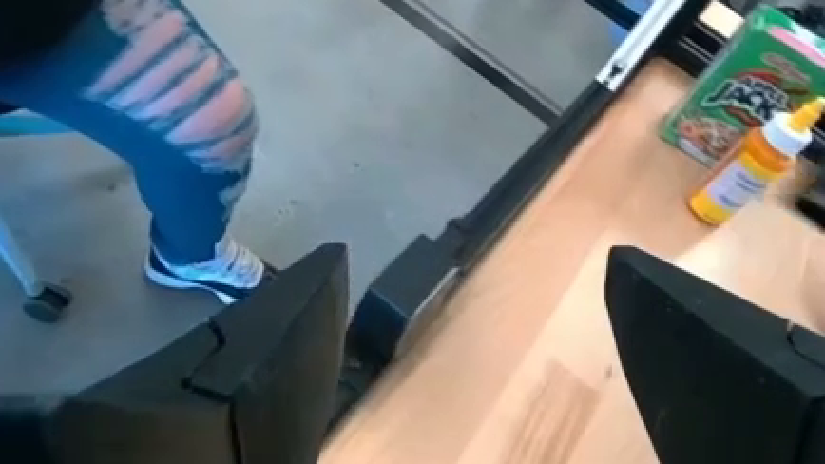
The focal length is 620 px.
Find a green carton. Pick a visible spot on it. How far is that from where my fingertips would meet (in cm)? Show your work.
Where the fingertips would meet: pixel (486, 274), depth ≈ 10.9 cm
Green carton: pixel (778, 65), depth ≈ 44.1 cm
Ahead = object depth − fingertip depth = 44.1 − 10.9 = 33.2 cm
Right of the fingertips ≈ 24.2 cm
Down from the fingertips ≈ -9.3 cm
Total distance = √(ahead² + right² + down²) = √(33.2² + 24.2² + (-9.3)²) = 42.1 cm
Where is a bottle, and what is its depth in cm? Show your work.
Position in the image: (761, 158)
Edge pixels: (701, 218), (820, 99)
Span in pixels = √((820 − 701)² + (218 − 99)²) = 168 px
Real span ≈ 11.5 cm
Distance from the camera = focal length × real span ÷ span in pixels = 620 × 11.5 ÷ 168 = 42.4 cm
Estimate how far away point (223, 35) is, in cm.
165.8
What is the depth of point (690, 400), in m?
0.079
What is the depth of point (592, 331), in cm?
37.2
